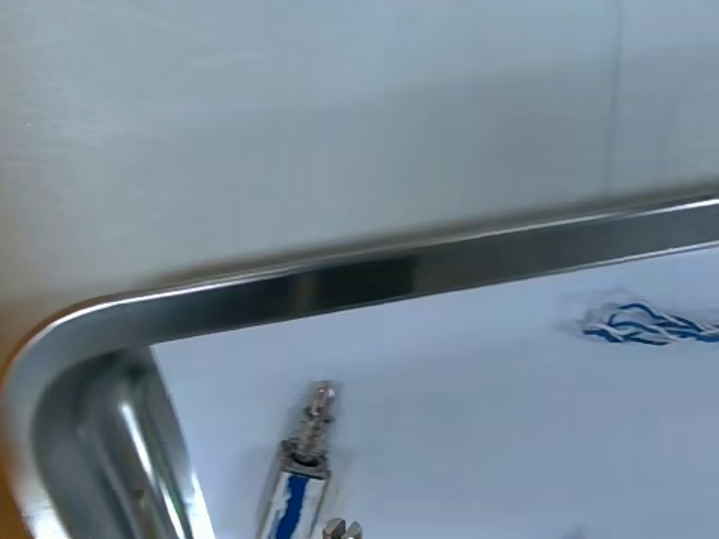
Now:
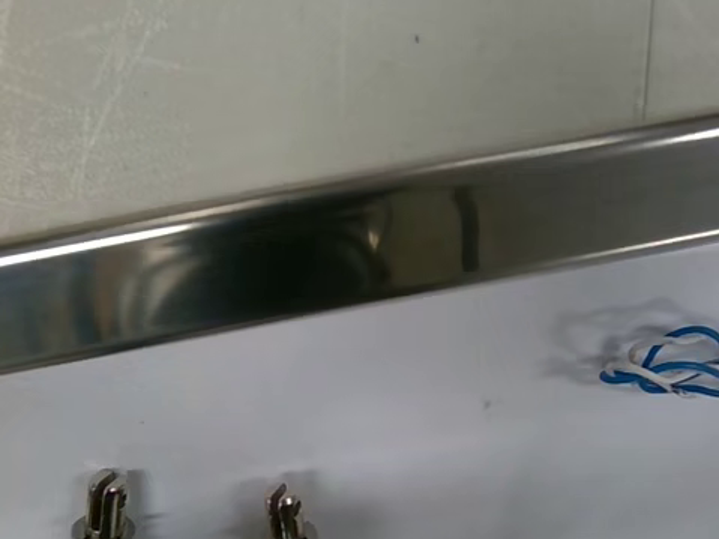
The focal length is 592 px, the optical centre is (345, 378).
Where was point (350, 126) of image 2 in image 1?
[457, 197]
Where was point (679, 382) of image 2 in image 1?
[627, 334]
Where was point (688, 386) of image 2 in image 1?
[633, 338]
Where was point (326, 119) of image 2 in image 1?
[445, 193]
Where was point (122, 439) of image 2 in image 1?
[321, 362]
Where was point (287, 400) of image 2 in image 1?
[412, 341]
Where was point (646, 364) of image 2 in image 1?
[609, 323]
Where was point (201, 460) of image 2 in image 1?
[361, 376]
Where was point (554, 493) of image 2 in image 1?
[557, 402]
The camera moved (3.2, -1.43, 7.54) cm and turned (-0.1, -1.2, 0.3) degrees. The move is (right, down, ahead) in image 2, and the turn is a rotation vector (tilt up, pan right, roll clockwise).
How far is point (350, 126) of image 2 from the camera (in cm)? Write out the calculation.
Same point in image 1: (457, 197)
Lens distortion: small
Without the rotation = (457, 197) rotated by (0.1, 1.2, -0.3) degrees = (469, 194)
Shift in x = 469 − 350 = 119 px
Pixels from centre = 469 − 345 = 124 px
Depth = (focal length × move right − pixels from centre × move ahead) ÷ shift = (592 × 3.2 − 124 × 7.54) ÷ 119 = (1894.4 − 934.96) ÷ 119 = 959.44 ÷ 119 = 8.1 cm
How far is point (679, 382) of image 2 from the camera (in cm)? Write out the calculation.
Same point in image 1: (627, 334)
Lens distortion: small
Without the rotation = (627, 334) rotated by (0.1, 1.2, -0.3) degrees = (642, 331)
Shift in y = 331 − 382 = -51 px
Pixels from centre = 331 − 378 = -47 px
Depth = (focal length × move down − pixels from centre × move ahead) ÷ shift = (592 × (-1.43) − (-47) × 7.54) ÷ (-51) = (-846.56 − (-354.38)) ÷ (-51) = -492.18 ÷ (-51) = 9.7 cm
